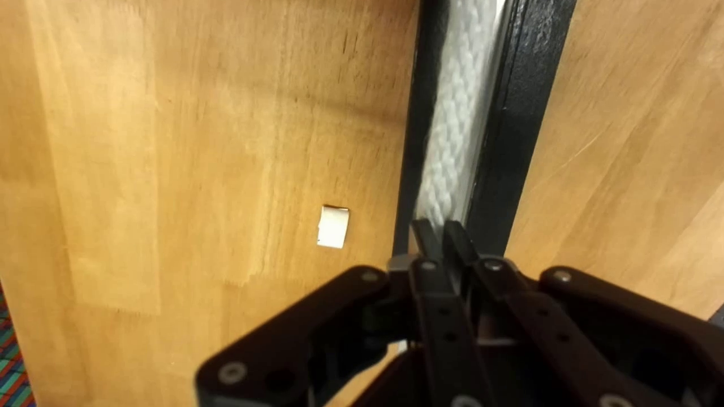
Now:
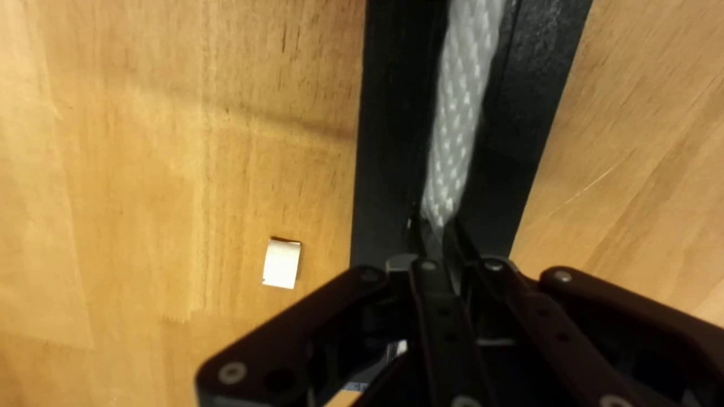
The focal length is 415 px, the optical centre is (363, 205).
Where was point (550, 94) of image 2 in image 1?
[549, 74]
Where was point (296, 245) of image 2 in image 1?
[345, 211]
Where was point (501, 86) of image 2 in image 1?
[516, 70]
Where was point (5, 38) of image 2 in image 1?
[124, 47]
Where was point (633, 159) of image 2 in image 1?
[611, 130]
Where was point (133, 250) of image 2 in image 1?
[206, 221]
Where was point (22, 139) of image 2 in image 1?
[125, 128]
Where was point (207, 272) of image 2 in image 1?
[267, 238]
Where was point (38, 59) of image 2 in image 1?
[148, 62]
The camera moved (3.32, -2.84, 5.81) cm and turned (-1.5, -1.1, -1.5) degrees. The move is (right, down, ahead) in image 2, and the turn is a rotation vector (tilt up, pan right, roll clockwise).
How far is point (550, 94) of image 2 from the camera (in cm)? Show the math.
Same point in image 1: (549, 74)
Lens distortion: small
Corrected for the turn = (549, 74) rotated by (1.5, 1.1, 1.5) degrees = (564, 66)
Shift in y = 66 - 94 = -28 px
Pixels from centre = 66 - 205 = -139 px
Depth = (focal length · move down - pixels from centre · move ahead) / shift = (415 · (-2.84) - (-139) · 5.81) / (-28) = (-1178.6 - (-807.59)) / (-28) = -371.01 / (-28) = 13.3 cm
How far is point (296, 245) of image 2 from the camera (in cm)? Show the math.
Same point in image 1: (345, 211)
Lens distortion: small
Corrected for the turn = (345, 211) rotated by (1.5, 1.1, 1.5) degrees = (353, 200)
Shift in x = 353 - 296 = 57 px
Pixels from centre = 353 - 363 = -10 px
Depth = (focal length · move right - pixels from centre · move ahead) / shift = (415 · 3.32 - (-10) · 5.81) / 57 = (1377.8 - (-58.1)) / 57 = 1435.9 / 57 = 25.2 cm
